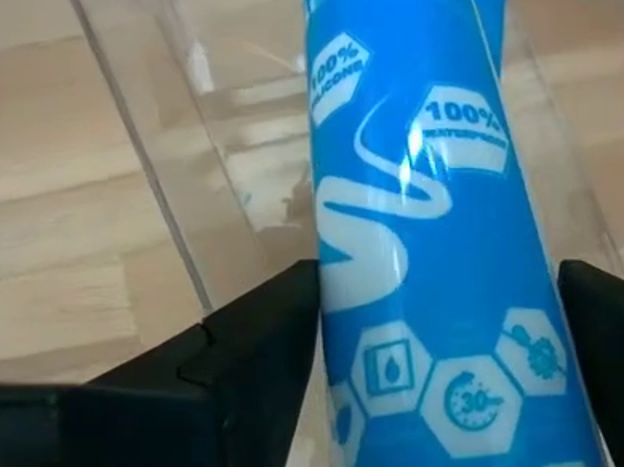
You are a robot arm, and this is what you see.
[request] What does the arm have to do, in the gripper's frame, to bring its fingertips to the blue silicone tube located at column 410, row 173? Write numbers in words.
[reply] Zero inches left, one inch up and zero inches back
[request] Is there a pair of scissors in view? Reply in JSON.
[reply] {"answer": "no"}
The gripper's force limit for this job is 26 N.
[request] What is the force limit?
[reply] The gripper's force limit is 26 N.
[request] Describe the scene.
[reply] A blue tube printed with white graphics and hexagonal icons lies between two black gripper fingers. Clear plastic is visible behind it, over a light wooden surface.
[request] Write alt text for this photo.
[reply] A blue tube with white printed graphics sits between black gripper fingers above a light wooden surface.
